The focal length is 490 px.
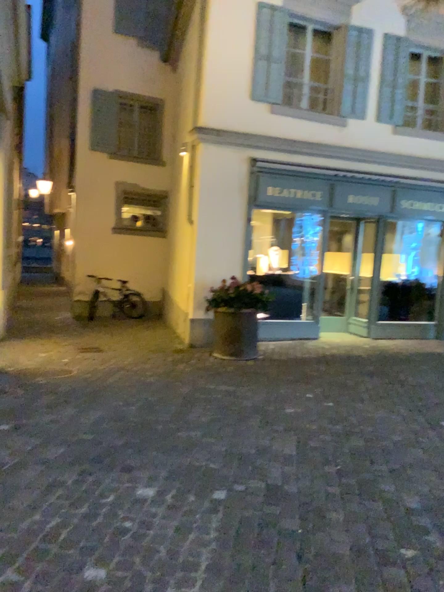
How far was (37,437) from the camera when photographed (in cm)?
327

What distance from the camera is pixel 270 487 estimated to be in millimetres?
2738

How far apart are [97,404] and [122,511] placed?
176 centimetres

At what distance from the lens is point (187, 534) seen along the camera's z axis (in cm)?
221

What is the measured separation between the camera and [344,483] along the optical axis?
2852mm

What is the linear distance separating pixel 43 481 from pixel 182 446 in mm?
946

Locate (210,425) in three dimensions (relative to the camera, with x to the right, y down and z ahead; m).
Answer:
(-0.08, 1.04, 3.74)

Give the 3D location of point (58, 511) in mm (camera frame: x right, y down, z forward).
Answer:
(-784, 1064, 2344)

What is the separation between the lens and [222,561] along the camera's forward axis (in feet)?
6.63

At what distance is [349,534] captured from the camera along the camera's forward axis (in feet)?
7.55

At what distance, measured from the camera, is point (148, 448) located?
126 inches

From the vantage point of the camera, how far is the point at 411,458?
3.31 meters

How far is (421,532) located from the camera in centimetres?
236

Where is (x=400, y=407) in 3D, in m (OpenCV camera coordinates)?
(1.65, 1.09, 4.51)
